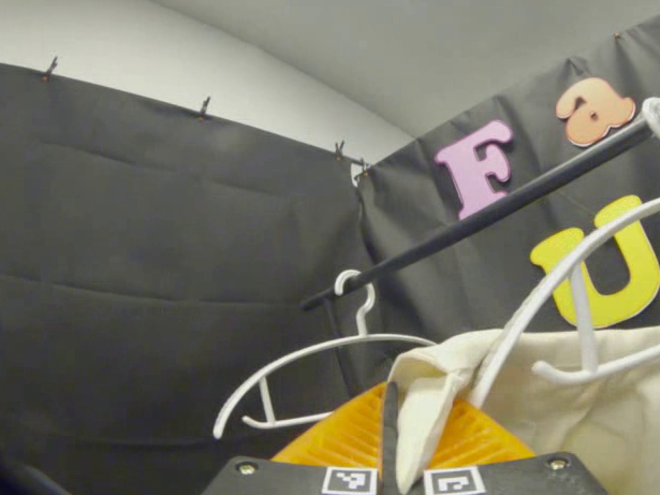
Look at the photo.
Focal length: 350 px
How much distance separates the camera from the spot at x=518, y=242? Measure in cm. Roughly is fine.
88 centimeters

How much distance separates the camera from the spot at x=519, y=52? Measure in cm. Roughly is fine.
180 centimeters

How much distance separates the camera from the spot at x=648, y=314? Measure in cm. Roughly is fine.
55 centimeters

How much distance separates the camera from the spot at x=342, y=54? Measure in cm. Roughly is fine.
210 centimeters

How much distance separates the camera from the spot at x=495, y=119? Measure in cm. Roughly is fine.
105 centimeters

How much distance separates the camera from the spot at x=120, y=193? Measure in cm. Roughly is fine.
78 centimeters

